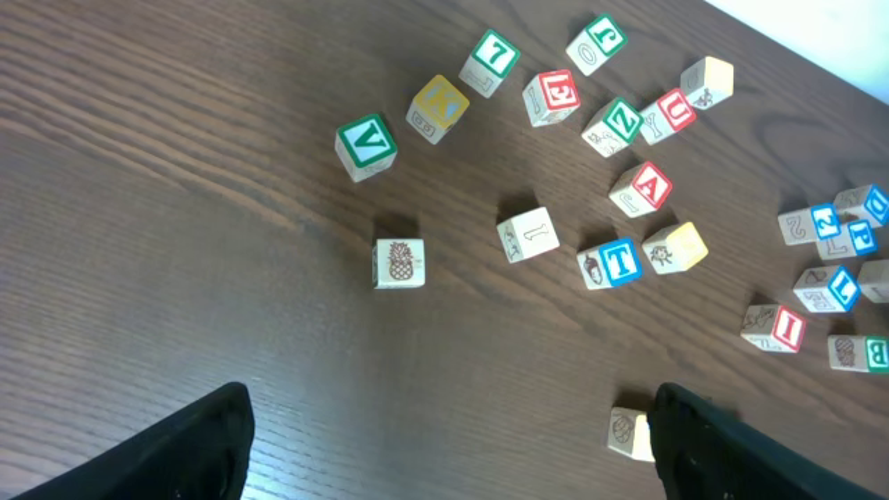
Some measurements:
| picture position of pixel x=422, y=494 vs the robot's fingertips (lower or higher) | Lower |
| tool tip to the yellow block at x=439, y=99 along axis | 10.0 in |
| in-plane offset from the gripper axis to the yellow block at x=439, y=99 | Left by 0.2 in, up by 1.1 in |
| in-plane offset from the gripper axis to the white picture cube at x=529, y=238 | Right by 2.3 in, down by 2.3 in |
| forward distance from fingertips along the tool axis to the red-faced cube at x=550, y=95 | 11.2 in |
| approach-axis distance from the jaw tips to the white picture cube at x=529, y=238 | 8.5 in |
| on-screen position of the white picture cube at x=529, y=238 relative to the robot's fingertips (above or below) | Above |
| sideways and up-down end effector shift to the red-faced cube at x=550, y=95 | Right by 3.0 in, up by 1.1 in |
